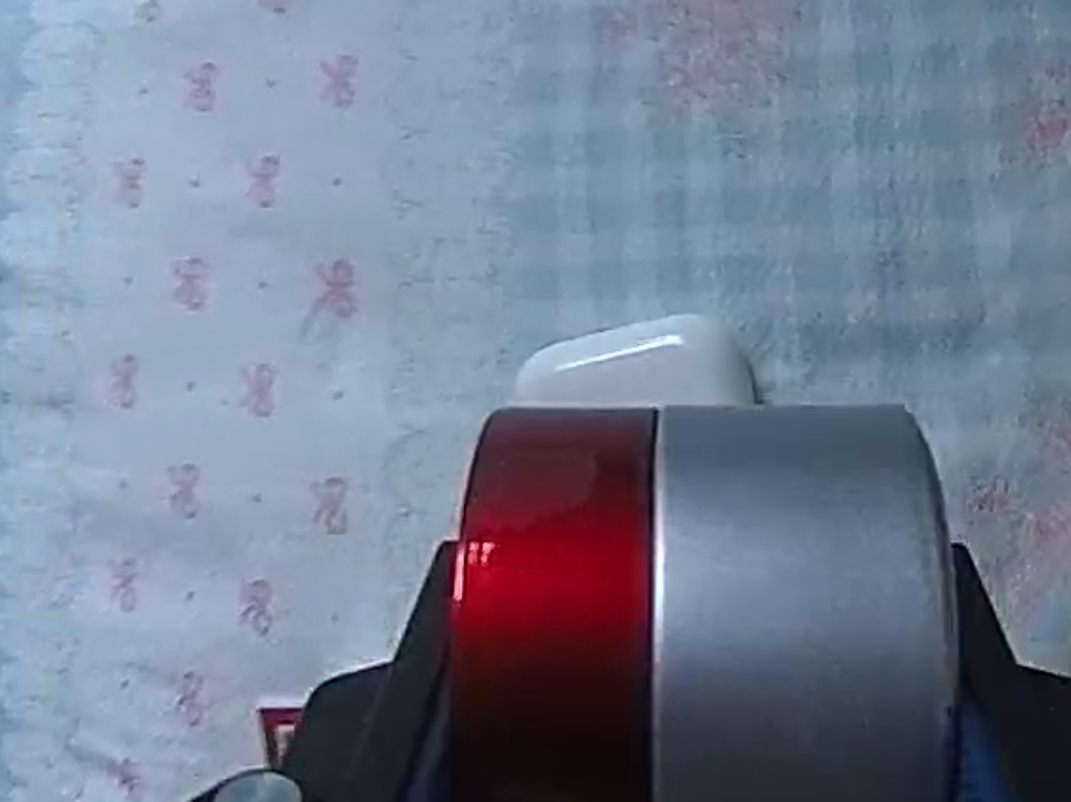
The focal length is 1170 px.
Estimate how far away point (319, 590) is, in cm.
29.5
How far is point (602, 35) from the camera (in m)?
0.312
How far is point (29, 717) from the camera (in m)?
0.302
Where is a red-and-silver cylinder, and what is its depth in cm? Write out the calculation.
Position in the image: (695, 610)
Edges: (451, 663), (955, 663)
Span in pixels = 955 − 451 = 504 px
Actual span ≈ 3.8 cm
Depth = focal length × actual span ÷ span in pixels = 1170 × 3.8 ÷ 504 = 8.8 cm
